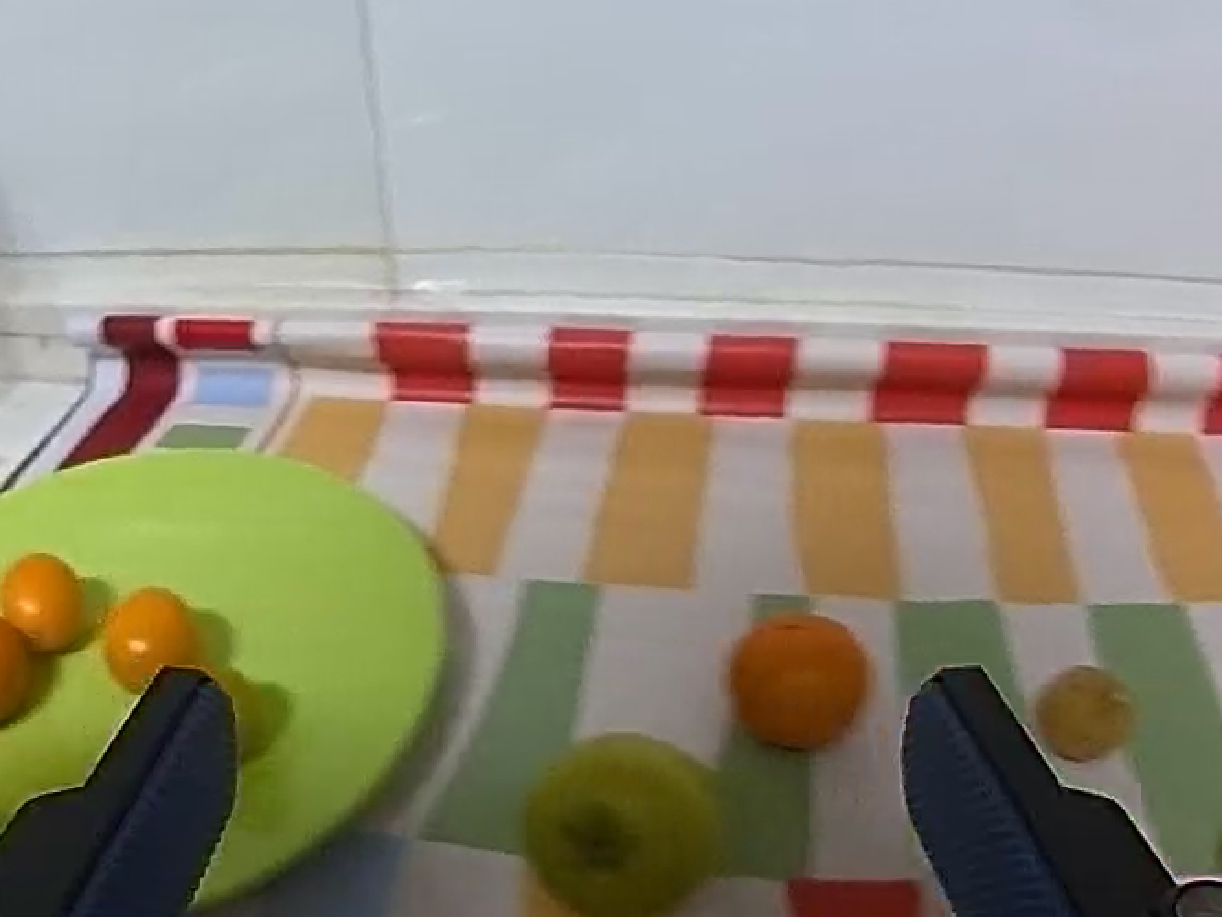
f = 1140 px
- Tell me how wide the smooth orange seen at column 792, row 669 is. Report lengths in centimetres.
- Something like 4.0 centimetres.
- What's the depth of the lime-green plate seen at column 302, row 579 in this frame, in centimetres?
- Looks like 37.5 centimetres.
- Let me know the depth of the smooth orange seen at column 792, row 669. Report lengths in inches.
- I'd estimate 11.9 inches.
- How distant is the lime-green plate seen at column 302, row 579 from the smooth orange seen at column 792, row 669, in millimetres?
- Just about 170 millimetres.
